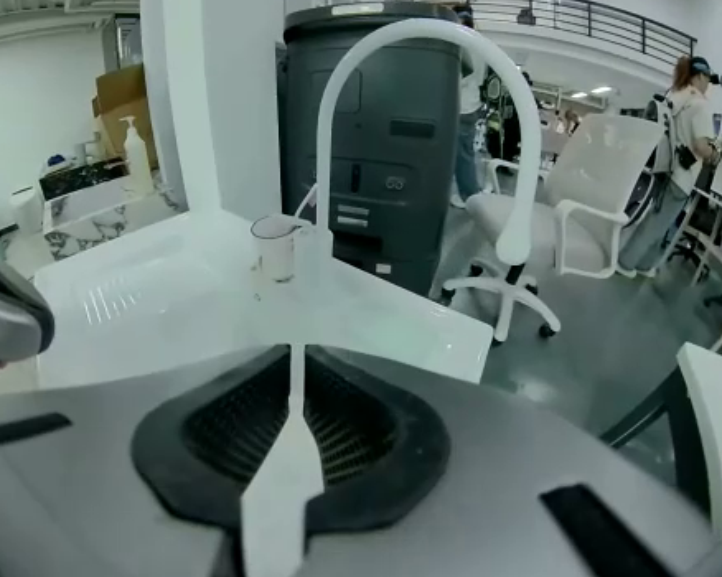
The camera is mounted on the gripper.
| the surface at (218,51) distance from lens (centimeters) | 32.8 |
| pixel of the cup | (276,249) |
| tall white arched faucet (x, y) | (431,30) |
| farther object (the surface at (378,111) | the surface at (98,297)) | surface at (378,111) |
